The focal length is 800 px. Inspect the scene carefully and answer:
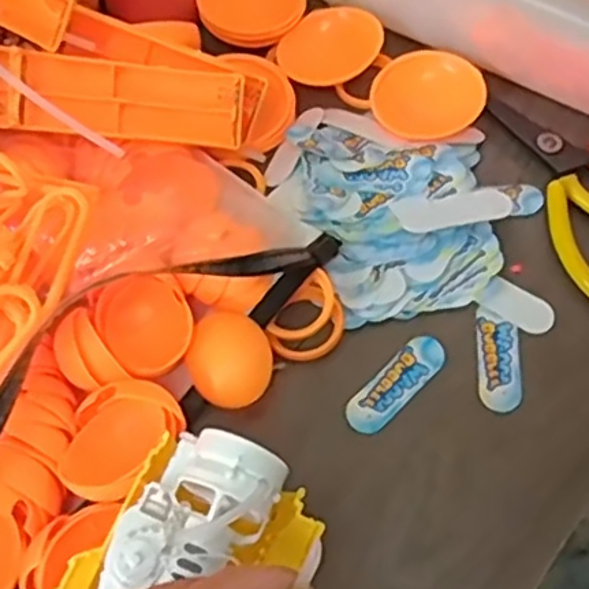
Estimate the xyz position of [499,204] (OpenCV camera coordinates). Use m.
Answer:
(0.093, -0.041, 0.361)

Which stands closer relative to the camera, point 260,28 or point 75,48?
point 75,48

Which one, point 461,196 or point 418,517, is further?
point 461,196

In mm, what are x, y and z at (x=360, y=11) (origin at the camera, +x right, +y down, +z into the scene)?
(34, -146, 408)

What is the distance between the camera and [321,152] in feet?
1.250

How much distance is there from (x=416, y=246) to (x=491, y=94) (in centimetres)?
9.8

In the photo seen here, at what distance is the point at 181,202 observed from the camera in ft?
1.164

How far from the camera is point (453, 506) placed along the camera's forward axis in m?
0.311

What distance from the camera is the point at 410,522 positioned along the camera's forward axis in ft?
1.014

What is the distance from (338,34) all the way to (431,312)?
0.158 metres

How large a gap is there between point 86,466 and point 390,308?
5.53 inches

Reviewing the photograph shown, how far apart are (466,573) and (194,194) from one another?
0.194 meters

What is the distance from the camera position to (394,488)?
316 millimetres

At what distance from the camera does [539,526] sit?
0.305 m

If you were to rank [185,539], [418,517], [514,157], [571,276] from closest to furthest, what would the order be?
[185,539], [418,517], [571,276], [514,157]

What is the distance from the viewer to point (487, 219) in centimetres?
36.0

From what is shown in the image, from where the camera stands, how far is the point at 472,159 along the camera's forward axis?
38.8cm

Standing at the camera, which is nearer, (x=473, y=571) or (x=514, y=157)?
(x=473, y=571)

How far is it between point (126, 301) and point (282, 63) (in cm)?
15.6

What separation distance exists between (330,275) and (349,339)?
0.030 metres

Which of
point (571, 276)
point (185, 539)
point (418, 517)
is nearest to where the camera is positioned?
point (185, 539)

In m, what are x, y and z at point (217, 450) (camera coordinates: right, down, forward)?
(-0.027, 0.054, 0.282)

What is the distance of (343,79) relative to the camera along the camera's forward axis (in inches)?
16.15
